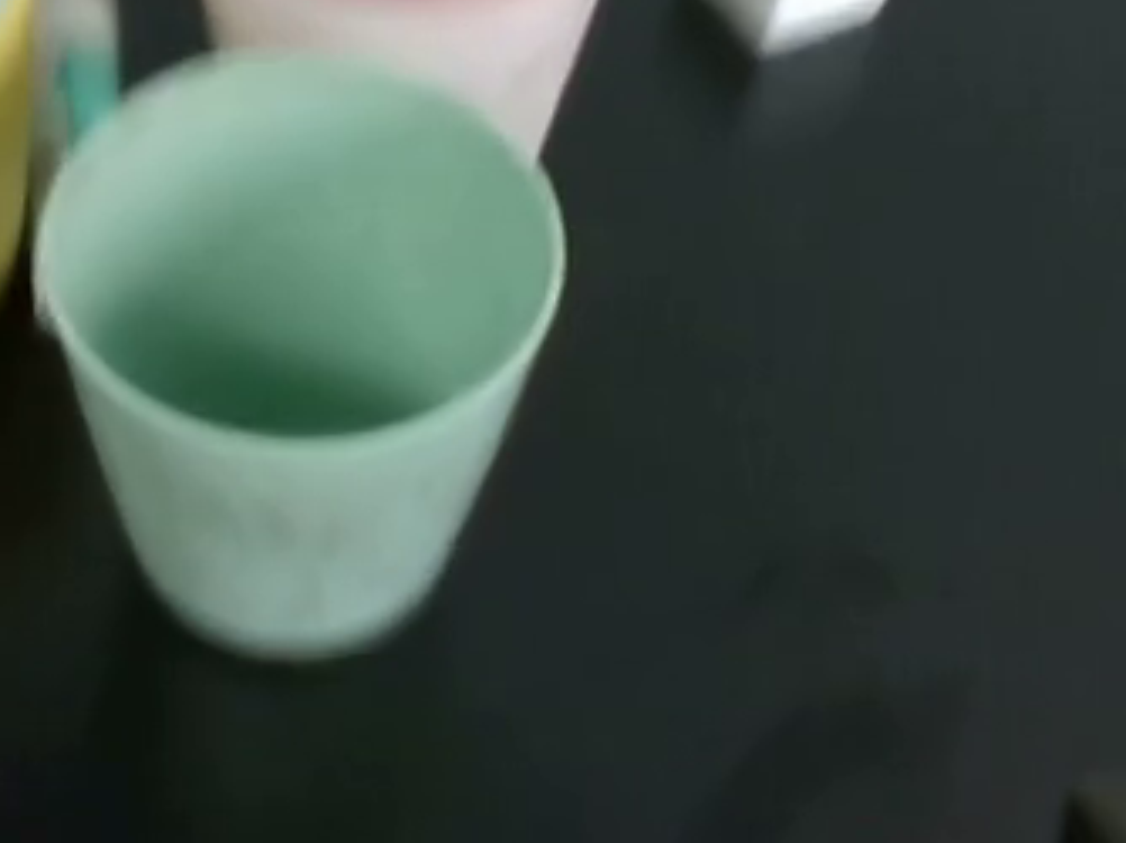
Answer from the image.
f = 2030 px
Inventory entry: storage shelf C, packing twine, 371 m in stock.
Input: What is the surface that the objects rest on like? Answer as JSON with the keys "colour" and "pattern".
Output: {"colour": "black or very dark grey", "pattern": "plain"}
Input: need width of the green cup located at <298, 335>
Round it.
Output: 3 inches.
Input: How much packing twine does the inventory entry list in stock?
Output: 371 m
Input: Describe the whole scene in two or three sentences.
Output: A pale green, tapered cup stands open and empty on the left side of a dark surface. Behind it is a pale pink, cup-like object, with something yellow cut off at the left edge and the corner of a white object at the top. The right side of the surface is mostly bare, and the picture is somewhat blurry.
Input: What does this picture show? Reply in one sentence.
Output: A slightly blurry close view of an empty pale green cup on a dark surface, with a pale pink cup-like object behind it and parts of other objects at the edges.
